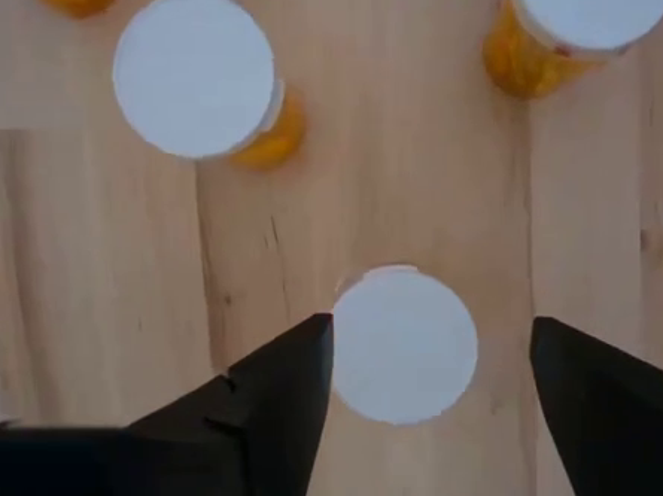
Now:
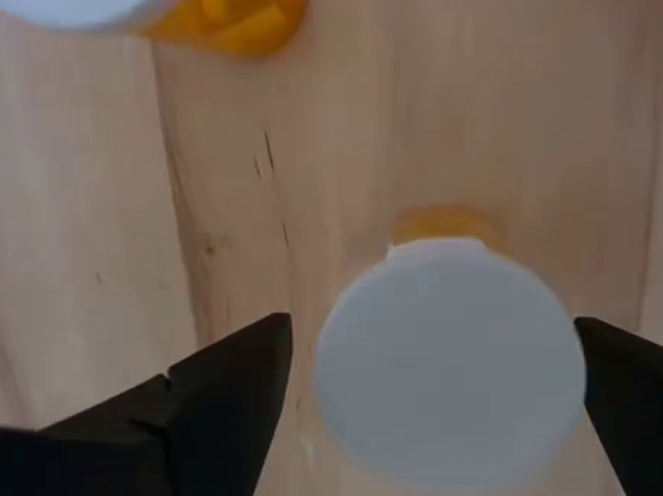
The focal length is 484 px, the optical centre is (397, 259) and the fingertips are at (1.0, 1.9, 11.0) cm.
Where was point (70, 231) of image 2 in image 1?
[119, 288]
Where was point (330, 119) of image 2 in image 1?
[317, 209]
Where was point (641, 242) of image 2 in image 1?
[528, 283]
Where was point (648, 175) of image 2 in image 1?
[527, 239]
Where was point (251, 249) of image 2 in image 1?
[258, 300]
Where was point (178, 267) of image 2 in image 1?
[202, 314]
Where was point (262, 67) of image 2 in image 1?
[270, 175]
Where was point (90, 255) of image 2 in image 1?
[132, 306]
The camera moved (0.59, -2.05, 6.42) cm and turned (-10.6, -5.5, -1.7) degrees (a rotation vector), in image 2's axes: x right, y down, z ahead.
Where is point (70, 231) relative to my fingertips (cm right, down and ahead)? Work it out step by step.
In image 1: (119, 288)
Lens distortion: small
Without the rotation = (119, 288) rotated by (10.6, 5.5, 1.7) degrees = (177, 192)
Shift in x = 177 − 70 = 107 px
Pixels from centre = 177 − 397 = -220 px
Depth = (focal length × move right − pixels from centre × move ahead) / shift = (484 × 0.59 − (-220) × 6.42) / 107 = (285.56 − (-1412.4)) / 107 = 1697.96 / 107 = 15.9 cm
Right of the camera ≈ -10.9 cm
Down from the camera ≈ -0.9 cm
From the fingertips = (right, down, depth) − fingertips = (-10.9, -0.9, 15.9) − (1.0, 1.9, 11.0) = (-11.9, -2.8, 4.9) cm
Between the fingers? no
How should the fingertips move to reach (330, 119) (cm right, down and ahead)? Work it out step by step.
In image 1: (317, 209)
Lens distortion: small
Without the rotation = (317, 209) rotated by (10.6, 5.5, 1.7) degrees = (365, 115)
Shift in x = 365 − 330 = 35 px
Pixels from centre = 365 − 397 = -32 px
Depth = (focal length × move right − pixels from centre × move ahead) / shift = (484 × 0.59 − (-32) × 6.42) / 35 = (285.56 − (-205.44)) / 35 = 491 / 35 = 14.0 cm
Right of the camera = (x − centre x) × depth / focal length = (330 − 397) × 14.0 / 484 = -1.9 cm
Down from the camera = (y − centre y) × depth / focal length = (119 − 259) × 14.0 / 484 = -4.0 cm
From the fingertips = (right, down, depth) − fingertips = (-1.9, -4.0, 14.0) − (1.0, 1.9, 11.0) = (-2.9, -5.9, 3.0) cm
Between the fingers? no
